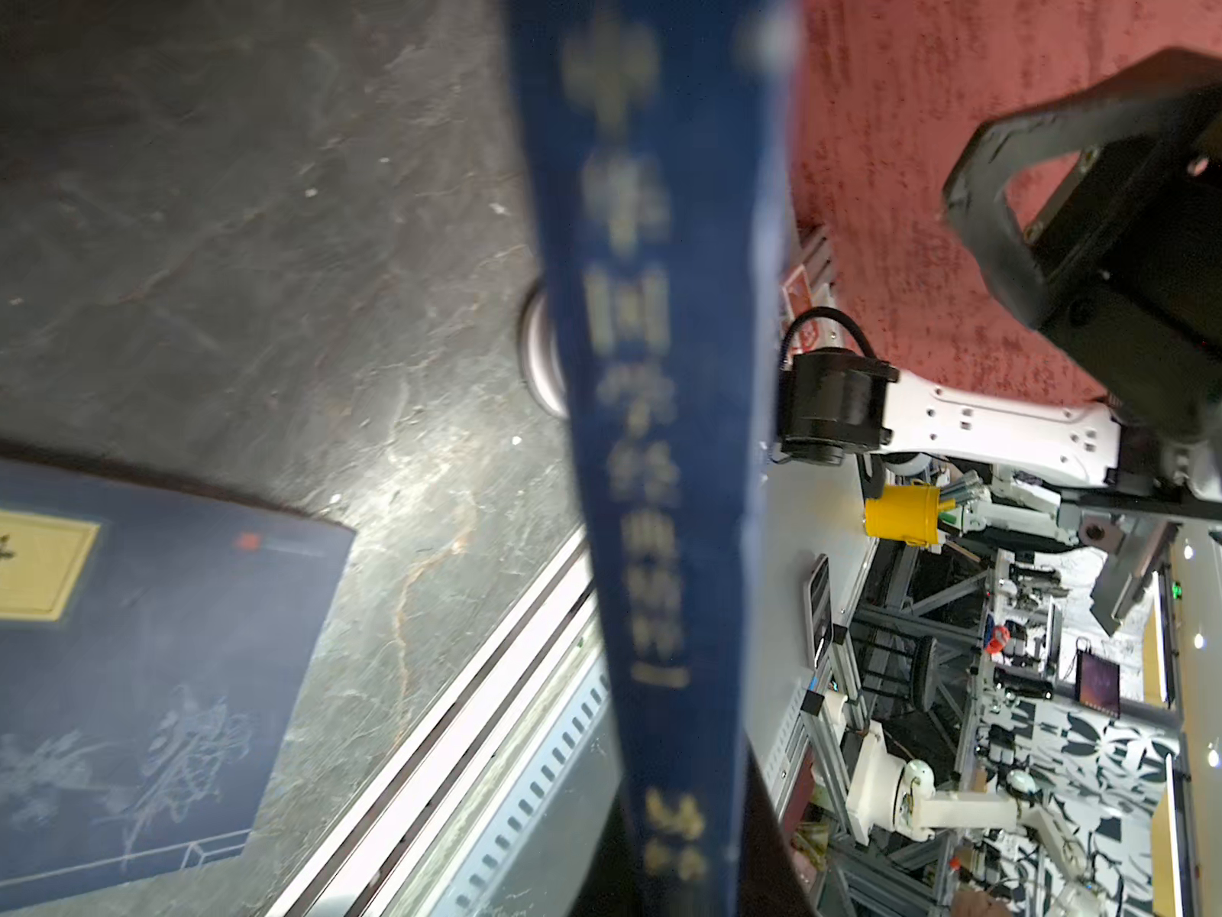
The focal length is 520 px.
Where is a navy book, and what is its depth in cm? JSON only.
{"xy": [146, 603], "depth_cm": 18.5}
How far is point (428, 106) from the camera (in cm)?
26.0
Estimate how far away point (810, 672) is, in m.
0.748
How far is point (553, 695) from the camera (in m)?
0.355
